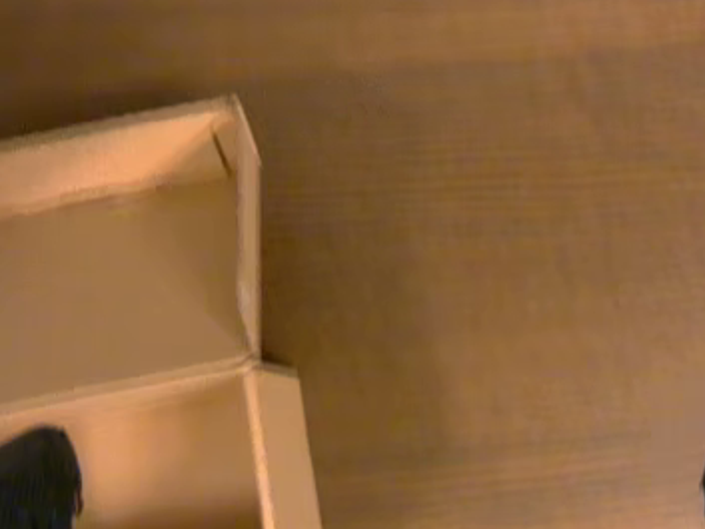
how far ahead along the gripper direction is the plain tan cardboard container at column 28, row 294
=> 20.7 centimetres.
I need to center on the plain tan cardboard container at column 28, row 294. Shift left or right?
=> Left.
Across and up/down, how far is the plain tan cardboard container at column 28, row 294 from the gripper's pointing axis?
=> Left by 18.6 centimetres / down by 10.2 centimetres.
